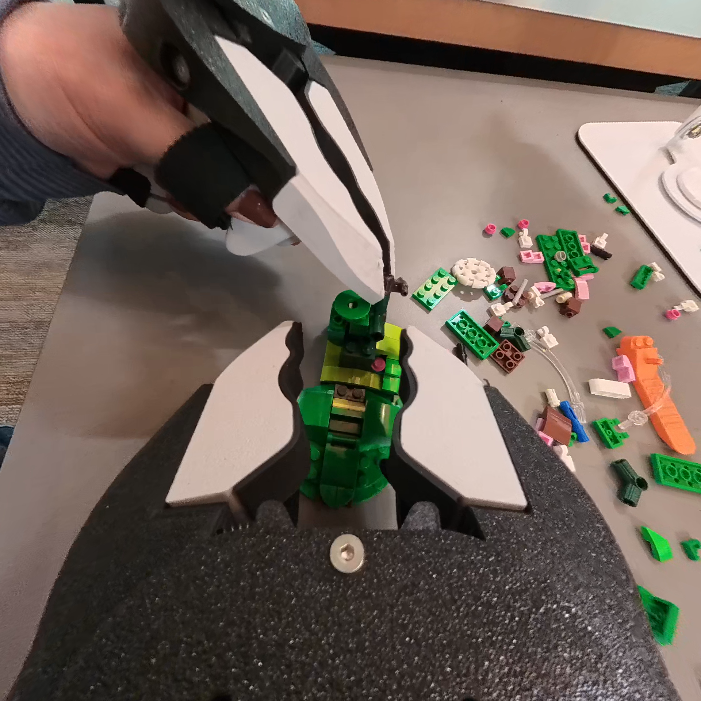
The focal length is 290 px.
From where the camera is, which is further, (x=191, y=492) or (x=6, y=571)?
(x=6, y=571)

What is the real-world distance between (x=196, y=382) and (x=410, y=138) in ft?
0.868

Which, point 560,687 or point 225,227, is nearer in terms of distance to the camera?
point 560,687

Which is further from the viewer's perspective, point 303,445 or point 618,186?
point 618,186

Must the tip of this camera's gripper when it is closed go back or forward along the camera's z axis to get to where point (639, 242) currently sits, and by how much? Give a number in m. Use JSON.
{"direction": "forward", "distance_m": 0.100}

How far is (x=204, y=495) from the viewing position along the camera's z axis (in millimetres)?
62

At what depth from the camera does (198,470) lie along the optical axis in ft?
0.218

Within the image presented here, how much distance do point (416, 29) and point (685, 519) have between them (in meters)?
0.439

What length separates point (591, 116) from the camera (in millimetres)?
314

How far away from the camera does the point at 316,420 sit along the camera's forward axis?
138 mm

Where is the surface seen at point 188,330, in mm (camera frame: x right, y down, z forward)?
(-90, -11, 164)

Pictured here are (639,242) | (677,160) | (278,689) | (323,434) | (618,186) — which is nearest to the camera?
(278,689)

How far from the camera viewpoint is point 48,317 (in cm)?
87.1

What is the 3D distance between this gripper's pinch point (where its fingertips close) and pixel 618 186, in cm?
30.2

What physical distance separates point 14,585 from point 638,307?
1.230 ft

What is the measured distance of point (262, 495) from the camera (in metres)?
0.065

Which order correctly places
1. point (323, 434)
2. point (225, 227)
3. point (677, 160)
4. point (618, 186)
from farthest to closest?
point (677, 160) → point (618, 186) → point (323, 434) → point (225, 227)

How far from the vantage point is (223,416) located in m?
0.080

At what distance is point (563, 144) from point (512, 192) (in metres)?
0.105

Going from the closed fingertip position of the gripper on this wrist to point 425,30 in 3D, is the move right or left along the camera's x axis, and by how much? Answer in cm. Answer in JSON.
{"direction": "right", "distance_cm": 7.3}

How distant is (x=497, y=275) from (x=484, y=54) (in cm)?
29.1

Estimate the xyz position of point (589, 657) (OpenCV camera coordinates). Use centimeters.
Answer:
(3.2, 4.1, 3.9)

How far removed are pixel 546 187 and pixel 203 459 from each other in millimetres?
325

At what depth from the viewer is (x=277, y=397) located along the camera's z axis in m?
0.086

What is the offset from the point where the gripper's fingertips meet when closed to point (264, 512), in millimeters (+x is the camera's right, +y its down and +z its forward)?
(-17, 42, -85)

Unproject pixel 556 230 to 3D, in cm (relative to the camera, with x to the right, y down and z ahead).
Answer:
(16.2, -9.4, 23.1)

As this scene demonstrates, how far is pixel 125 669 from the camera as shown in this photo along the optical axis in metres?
0.038
